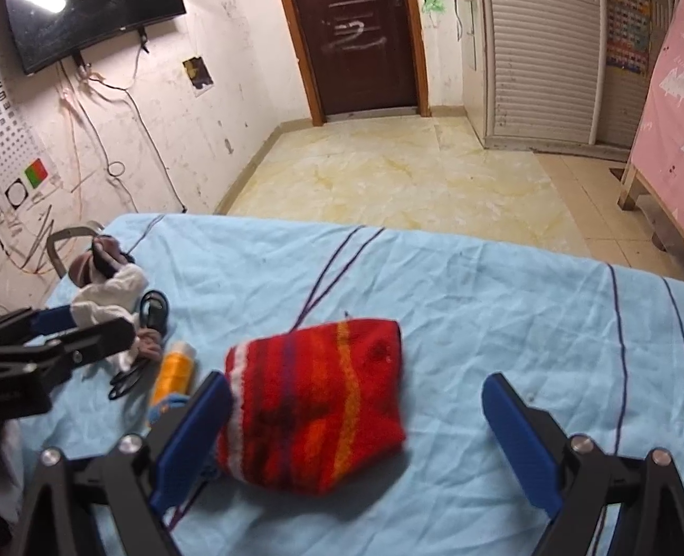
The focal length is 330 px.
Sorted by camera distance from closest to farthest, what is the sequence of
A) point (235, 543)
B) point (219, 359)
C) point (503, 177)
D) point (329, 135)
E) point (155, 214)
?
point (235, 543)
point (219, 359)
point (155, 214)
point (503, 177)
point (329, 135)

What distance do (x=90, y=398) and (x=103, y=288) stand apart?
74 millimetres

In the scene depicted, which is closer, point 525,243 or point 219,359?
point 219,359

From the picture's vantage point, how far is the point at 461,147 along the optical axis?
5.786ft

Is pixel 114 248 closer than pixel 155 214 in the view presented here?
Yes

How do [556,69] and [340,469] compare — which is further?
[556,69]

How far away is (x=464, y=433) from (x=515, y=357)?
42mm

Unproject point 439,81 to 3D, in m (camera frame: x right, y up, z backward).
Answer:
(0.693, 1.442, -1.982)

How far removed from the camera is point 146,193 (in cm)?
113.6

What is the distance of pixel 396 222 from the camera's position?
1.390 m

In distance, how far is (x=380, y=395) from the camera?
0.378ft

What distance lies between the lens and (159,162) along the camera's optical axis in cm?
119.6

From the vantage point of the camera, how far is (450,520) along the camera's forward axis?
3.53 inches

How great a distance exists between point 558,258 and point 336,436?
0.149 metres

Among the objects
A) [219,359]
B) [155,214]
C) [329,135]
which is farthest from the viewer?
[329,135]

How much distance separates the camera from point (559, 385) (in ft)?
0.367

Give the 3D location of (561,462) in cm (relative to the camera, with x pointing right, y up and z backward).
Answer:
(5.3, -4.5, -5.6)

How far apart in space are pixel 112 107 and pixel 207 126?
2.218 feet

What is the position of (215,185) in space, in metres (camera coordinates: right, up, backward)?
(-0.692, 0.507, -1.635)

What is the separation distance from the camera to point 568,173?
1.441 m

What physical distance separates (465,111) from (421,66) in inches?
18.52

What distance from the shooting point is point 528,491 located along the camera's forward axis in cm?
6.2

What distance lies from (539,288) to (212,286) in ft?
0.629
